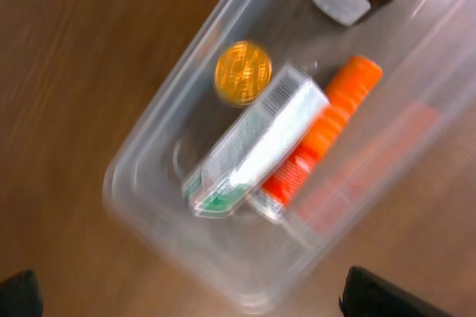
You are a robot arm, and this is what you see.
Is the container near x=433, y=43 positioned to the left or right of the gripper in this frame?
Right, as far as I can tell.
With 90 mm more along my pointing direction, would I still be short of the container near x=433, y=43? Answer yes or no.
yes
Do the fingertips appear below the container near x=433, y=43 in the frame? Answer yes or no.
Yes.
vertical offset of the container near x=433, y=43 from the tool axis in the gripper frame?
It's 58 mm up in the gripper's frame.
